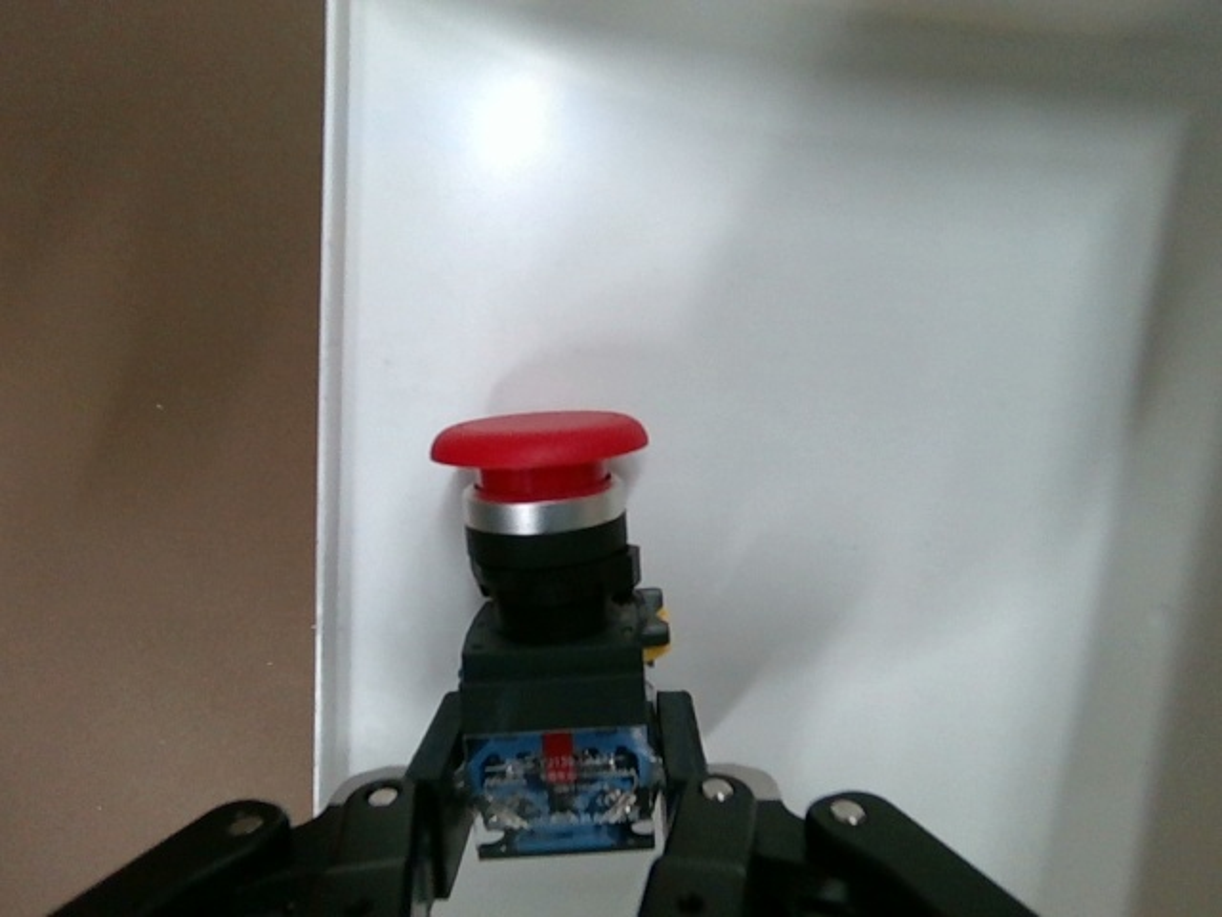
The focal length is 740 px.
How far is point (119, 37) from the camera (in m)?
0.274
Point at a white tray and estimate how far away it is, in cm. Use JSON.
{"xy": [888, 268], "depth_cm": 15.7}
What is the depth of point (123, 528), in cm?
30.3
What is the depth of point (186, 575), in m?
0.308
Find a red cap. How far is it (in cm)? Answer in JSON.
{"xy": [548, 453], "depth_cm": 12.3}
